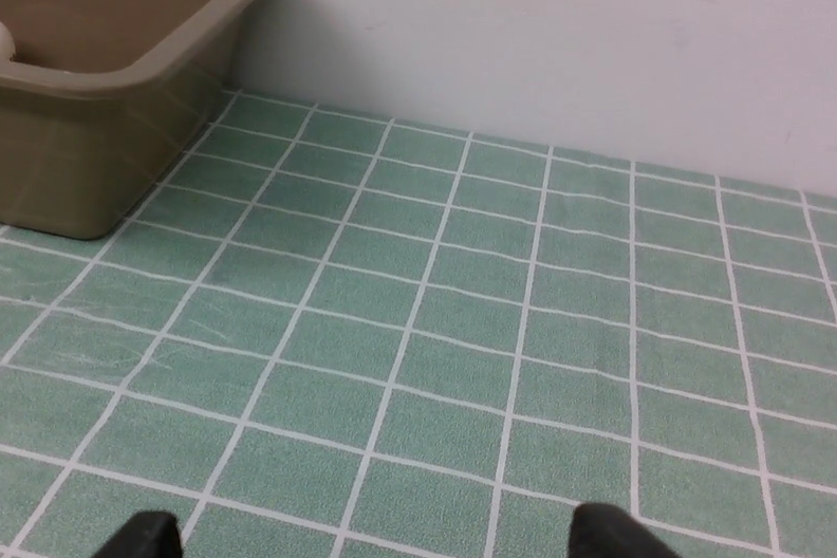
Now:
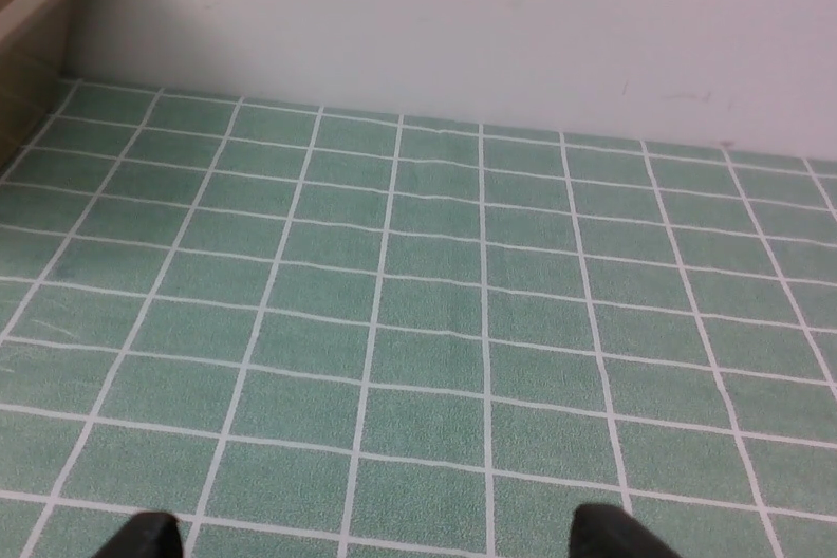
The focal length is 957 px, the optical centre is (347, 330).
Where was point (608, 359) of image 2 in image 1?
[762, 415]
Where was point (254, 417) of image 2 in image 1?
[398, 437]
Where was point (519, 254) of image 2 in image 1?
[670, 297]
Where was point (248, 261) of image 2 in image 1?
[396, 281]
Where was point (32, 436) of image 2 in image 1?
[186, 434]
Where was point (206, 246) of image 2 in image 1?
[355, 263]
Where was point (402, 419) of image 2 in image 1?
[546, 454]
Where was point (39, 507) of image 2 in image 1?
[192, 503]
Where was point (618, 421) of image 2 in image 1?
[772, 480]
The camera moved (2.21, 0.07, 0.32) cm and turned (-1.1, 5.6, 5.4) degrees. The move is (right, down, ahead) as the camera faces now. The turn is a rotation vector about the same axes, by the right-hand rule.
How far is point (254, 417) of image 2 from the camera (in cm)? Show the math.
In image 1: (398, 437)
Lens distortion: small
Without the rotation = (398, 437) rotated by (1.1, -5.6, -5.4) degrees = (313, 418)
Shift in x = 313 − 254 = 59 px
Pixels from centre = 313 − 347 = -34 px
Depth = (focal length × move right − pixels from centre × move ahead) / shift = (957 × 2.21 − (-34) × 0.32) / 59 = (2114.97 − (-10.88)) / 59 = 2125.85 / 59 = 36.0 cm
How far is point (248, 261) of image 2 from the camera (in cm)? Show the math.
In image 1: (396, 281)
Lens distortion: small
Without the rotation = (396, 281) rotated by (1.1, -5.6, -5.4) degrees = (297, 263)
Shift in x = 297 − 248 = 49 px
Pixels from centre = 297 − 347 = -50 px
Depth = (focal length × move right − pixels from centre × move ahead) / shift = (957 × 2.21 − (-50) × 0.32) / 49 = (2114.97 − (-16)) / 49 = 2130.97 / 49 = 43.5 cm
